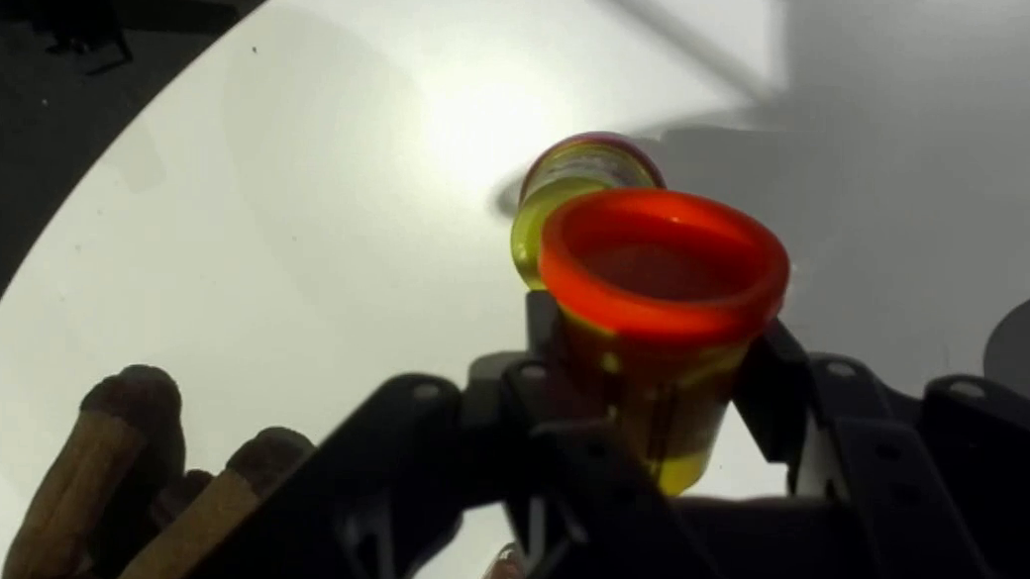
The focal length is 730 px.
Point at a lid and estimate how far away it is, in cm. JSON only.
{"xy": [665, 266], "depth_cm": 16.6}
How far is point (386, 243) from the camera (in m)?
0.272
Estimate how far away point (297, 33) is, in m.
0.260
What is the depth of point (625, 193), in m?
0.175
